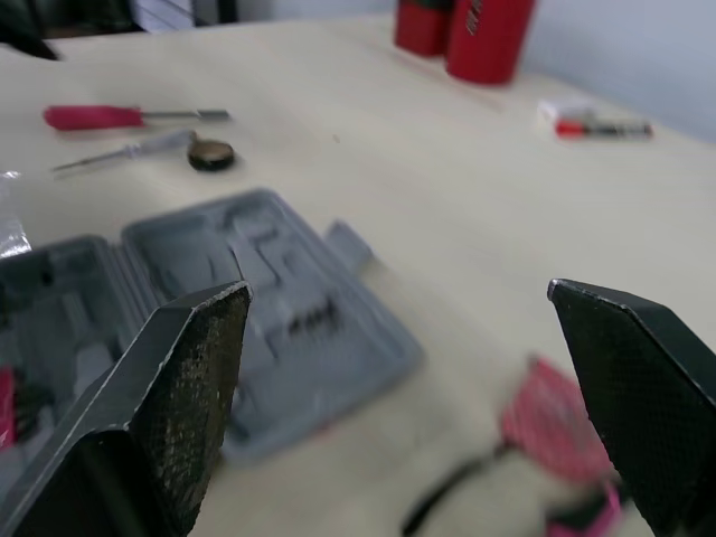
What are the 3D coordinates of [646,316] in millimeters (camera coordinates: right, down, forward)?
(47, 8, 71)

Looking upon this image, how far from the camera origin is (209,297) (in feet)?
0.27

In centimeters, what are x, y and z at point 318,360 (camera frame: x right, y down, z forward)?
(-2.3, 5.2, 25.0)

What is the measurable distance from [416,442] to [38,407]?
193mm

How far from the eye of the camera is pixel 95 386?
5.9cm

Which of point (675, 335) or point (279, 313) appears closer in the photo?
point (675, 335)

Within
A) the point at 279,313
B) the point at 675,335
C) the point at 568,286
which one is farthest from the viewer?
the point at 279,313

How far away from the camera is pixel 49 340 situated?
0.820 ft

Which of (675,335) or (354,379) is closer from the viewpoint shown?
(675,335)

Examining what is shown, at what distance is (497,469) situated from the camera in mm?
221

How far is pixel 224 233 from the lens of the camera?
319 mm

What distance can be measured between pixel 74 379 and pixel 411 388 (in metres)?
0.18

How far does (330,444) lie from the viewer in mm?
220

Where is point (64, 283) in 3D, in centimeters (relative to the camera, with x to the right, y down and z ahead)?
(-19.1, 1.0, 28.0)

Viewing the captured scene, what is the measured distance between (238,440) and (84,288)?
6.03 inches

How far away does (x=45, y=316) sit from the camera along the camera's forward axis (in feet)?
0.86

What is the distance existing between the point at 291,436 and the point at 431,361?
0.314 feet

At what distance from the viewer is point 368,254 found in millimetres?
301

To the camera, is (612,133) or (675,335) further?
(612,133)

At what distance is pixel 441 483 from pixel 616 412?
0.16 meters

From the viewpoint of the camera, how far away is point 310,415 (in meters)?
0.22

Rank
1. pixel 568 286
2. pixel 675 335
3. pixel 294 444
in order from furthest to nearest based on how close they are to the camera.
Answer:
pixel 294 444, pixel 568 286, pixel 675 335

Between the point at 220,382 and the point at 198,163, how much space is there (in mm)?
353
